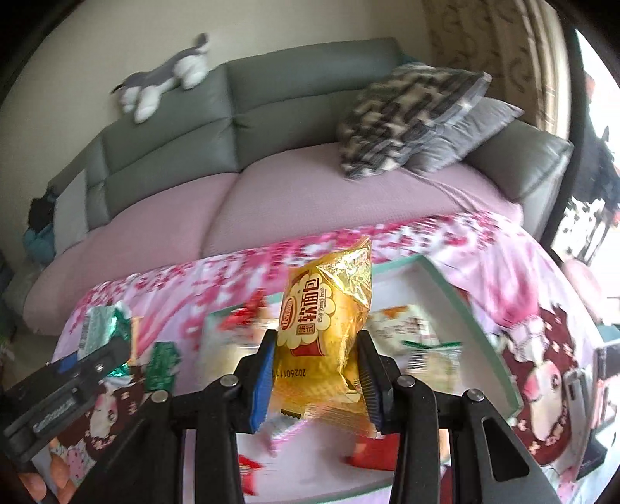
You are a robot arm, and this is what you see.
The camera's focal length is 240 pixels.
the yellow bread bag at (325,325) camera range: 10 cm
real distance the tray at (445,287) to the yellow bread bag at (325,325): 21 cm
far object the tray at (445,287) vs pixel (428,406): The tray at (445,287)
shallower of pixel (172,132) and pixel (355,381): Pixel (355,381)
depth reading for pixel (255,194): 56 cm
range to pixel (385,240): 36 cm
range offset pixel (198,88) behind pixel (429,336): 48 cm
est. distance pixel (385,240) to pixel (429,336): 18 cm
